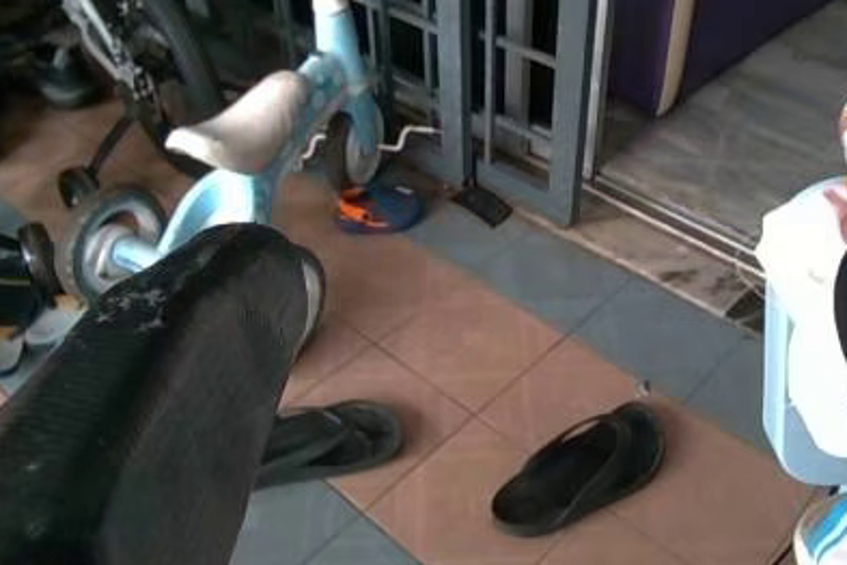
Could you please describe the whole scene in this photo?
The photo shows a tiled floor in reddish-brown and grey outside an open doorway with a grey metal gate. Dark footwear lies on the tiles, and a light blue child's bike with a pale seat stands near the gate. A large black object fills the lower left, and something white and light blue is partly visible at the right edge.

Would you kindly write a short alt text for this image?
Footwear and a child's bike on a tiled floor beside a gated doorway.

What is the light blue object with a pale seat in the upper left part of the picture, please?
A small child's bike

What width must the gripper clear to close on the slipper at pixel x=578, y=466? Roughly is fine.
0.09 m

How big is the slipper at pixel x=578, y=466 along its longest side? Roughly is fine.
0.23 m

